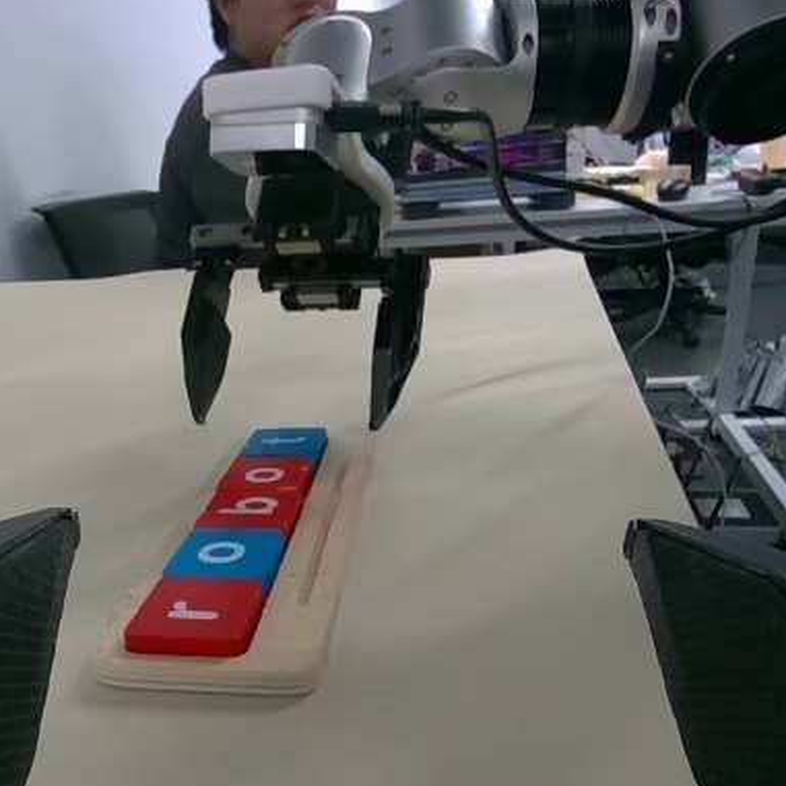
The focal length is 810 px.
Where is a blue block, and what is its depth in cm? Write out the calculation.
Position in the image: (215, 553)
Opposite edges: (179, 548), (280, 562)
Size in pixels = √((280 − 179)² + (562 − 548)²) = 102 px
Real size ≈ 3.2 cm
Depth = focal length × real size / size in pixels = 810 × 3.2 / 102 = 25.4 cm
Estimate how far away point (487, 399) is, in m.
0.37
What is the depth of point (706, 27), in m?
0.30
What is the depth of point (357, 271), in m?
0.33
